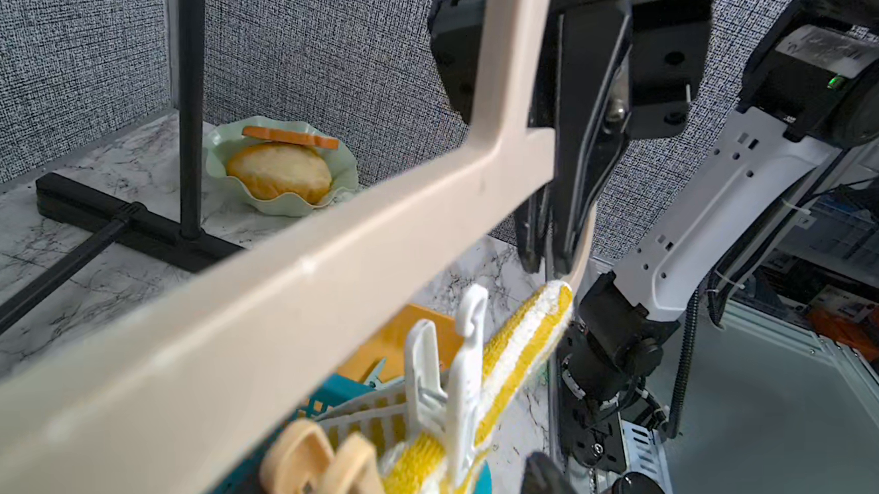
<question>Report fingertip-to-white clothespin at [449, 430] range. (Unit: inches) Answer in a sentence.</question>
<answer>I'd put it at 0.6 inches.</answer>
